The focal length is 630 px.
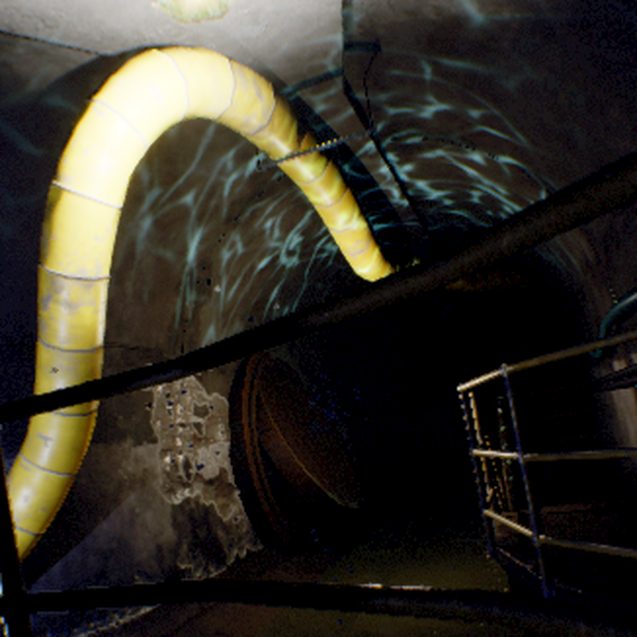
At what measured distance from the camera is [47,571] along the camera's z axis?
4876 millimetres

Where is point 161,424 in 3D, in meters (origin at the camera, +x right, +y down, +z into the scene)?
(-1.66, 1.16, 6.44)

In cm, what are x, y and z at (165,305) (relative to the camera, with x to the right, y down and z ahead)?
(-161, -7, 664)

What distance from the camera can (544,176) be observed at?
579 centimetres

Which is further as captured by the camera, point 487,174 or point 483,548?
point 483,548

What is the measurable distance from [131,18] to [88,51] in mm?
420

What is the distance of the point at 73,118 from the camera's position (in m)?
4.89

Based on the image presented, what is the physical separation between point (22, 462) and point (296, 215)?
4.55m

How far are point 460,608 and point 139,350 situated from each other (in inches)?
227

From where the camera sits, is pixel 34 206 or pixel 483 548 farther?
pixel 483 548

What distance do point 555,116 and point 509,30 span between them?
0.70 meters

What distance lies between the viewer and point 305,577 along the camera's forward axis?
769 centimetres

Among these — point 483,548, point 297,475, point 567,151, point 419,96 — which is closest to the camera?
point 567,151

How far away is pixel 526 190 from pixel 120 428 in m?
4.60

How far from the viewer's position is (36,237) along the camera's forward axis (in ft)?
17.0

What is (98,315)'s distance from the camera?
13.8 feet

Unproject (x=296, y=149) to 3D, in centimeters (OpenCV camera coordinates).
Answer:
(-19, -133, 549)

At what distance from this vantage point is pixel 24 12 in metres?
3.97

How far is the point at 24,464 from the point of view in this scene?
169 inches

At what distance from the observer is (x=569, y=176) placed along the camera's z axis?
522 centimetres

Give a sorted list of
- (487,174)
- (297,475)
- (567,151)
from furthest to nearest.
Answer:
(297,475) → (487,174) → (567,151)

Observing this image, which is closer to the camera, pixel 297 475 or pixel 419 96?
pixel 419 96

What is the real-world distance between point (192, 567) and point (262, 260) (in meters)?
3.84
